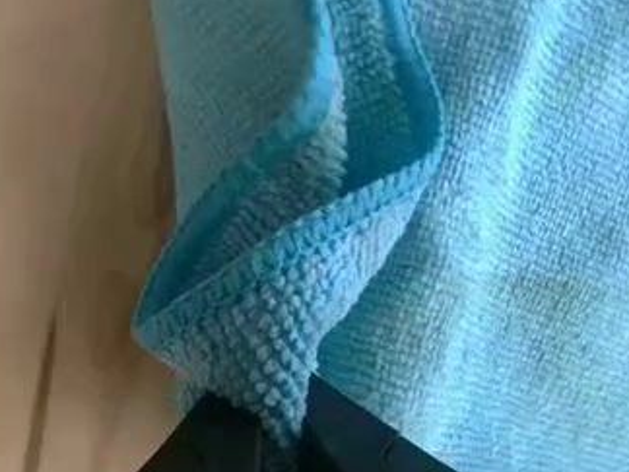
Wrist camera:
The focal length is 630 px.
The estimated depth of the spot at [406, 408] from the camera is 134mm.
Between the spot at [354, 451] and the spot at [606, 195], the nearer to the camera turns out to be the spot at [354, 451].
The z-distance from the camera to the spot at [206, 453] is 67mm.
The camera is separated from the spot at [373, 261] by 97mm.
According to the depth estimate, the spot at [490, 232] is 141mm from the camera.
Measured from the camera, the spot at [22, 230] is 107mm away.
